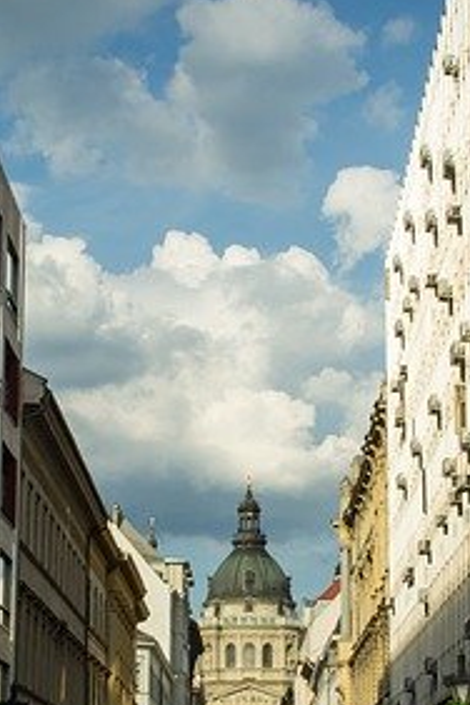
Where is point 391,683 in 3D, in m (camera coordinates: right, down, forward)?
(6.65, 14.06, 73.58)

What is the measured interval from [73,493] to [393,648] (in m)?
15.4

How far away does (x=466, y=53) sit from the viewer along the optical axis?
52.6 meters

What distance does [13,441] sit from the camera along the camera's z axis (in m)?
53.8

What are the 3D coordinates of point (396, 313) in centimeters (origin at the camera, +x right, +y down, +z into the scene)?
(693, -165, 7568)

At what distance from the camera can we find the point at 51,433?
6043 centimetres

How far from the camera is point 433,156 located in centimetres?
6062

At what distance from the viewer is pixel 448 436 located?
2148 inches

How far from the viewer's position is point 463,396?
51.9m

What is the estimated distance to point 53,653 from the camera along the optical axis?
213 ft

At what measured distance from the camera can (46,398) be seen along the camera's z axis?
2288 inches

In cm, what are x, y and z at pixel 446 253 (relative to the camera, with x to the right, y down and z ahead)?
(677, -314, 5655)

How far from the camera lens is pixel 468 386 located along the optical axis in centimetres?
5052
